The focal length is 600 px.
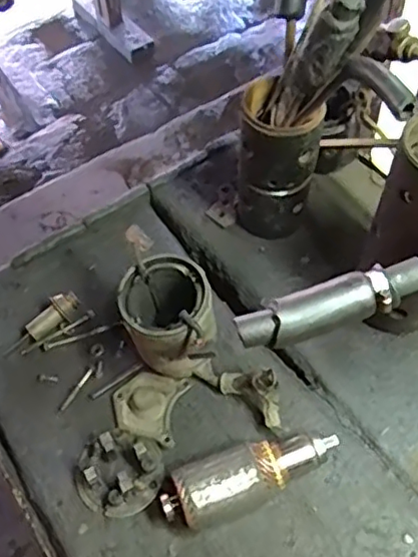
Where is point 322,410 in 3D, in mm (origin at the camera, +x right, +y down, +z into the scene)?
(110, 128, 599)

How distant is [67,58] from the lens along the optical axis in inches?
107.86

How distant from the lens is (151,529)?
0.549 metres

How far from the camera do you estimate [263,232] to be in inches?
27.43

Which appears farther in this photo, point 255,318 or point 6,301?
point 6,301

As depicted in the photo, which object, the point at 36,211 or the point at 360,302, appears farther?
the point at 36,211

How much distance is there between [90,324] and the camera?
26.23 inches

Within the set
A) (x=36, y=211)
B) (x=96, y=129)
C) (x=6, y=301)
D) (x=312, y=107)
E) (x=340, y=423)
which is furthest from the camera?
(x=96, y=129)

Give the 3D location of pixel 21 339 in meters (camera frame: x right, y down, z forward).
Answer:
(-0.201, 0.065, 0.648)

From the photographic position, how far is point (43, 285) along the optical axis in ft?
2.272

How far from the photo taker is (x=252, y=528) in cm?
54.9

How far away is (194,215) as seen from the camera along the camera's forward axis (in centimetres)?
73.3

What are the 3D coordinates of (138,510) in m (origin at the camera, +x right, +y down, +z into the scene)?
(-0.064, 0.209, 0.557)

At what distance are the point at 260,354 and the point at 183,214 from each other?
207 mm

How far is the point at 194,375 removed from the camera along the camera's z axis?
616 millimetres

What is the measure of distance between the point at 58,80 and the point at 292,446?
2.416 meters

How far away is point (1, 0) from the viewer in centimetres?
168.5

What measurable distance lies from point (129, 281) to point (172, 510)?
20.2cm

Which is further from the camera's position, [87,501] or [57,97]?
[57,97]

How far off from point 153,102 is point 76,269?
202.7 cm

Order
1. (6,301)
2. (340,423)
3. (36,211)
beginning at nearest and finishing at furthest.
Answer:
(340,423) < (6,301) < (36,211)

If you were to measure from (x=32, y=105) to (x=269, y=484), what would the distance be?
2.497 m

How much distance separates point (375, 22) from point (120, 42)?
96.64 inches
